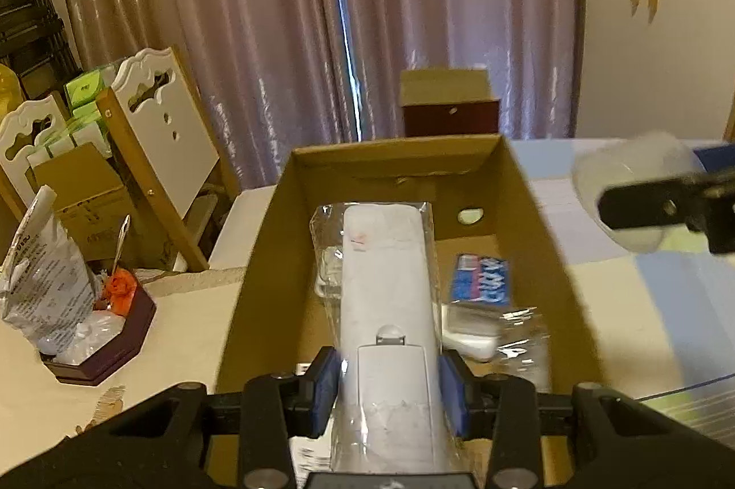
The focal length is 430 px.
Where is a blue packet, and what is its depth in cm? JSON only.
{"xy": [481, 280], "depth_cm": 36.8}
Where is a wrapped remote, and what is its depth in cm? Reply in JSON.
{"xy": [387, 290], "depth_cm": 16.8}
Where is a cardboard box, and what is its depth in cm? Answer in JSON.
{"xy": [538, 256], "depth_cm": 30.5}
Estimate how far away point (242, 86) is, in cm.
136.3
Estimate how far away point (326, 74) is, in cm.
137.1
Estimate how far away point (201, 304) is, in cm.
82.0
